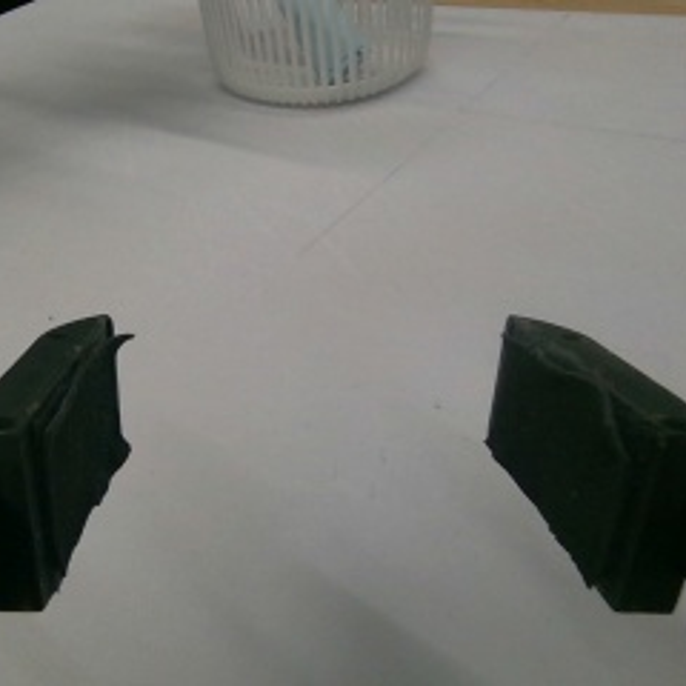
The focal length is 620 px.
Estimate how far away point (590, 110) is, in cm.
27.9
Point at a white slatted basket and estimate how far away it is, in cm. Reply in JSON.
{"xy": [301, 50], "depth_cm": 30.0}
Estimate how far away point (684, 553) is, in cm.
7.2
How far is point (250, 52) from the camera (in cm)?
31.9
